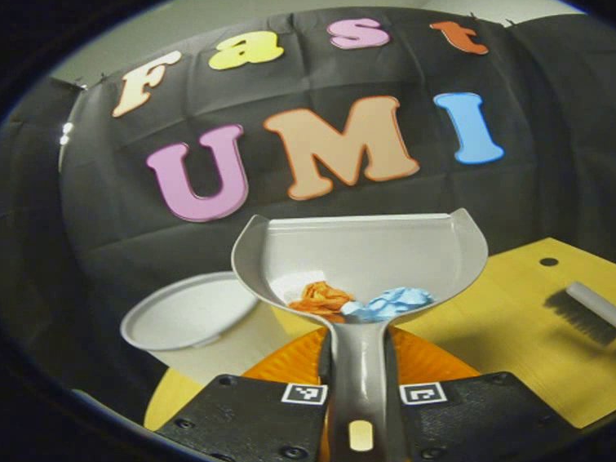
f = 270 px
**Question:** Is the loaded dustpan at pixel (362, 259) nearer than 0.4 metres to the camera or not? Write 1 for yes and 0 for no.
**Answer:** 1

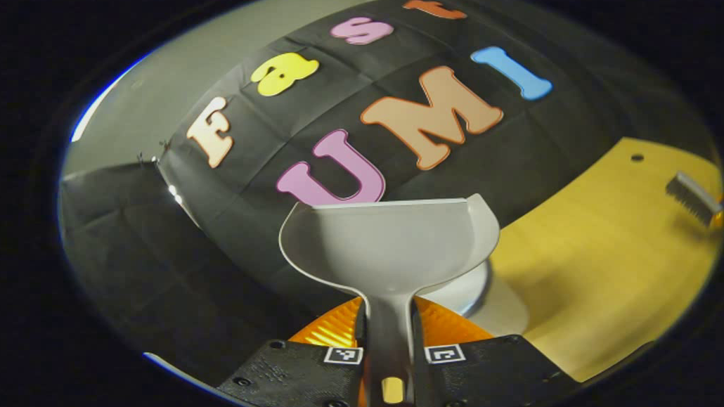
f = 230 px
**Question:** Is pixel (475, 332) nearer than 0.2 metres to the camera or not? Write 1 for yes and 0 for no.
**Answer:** 1

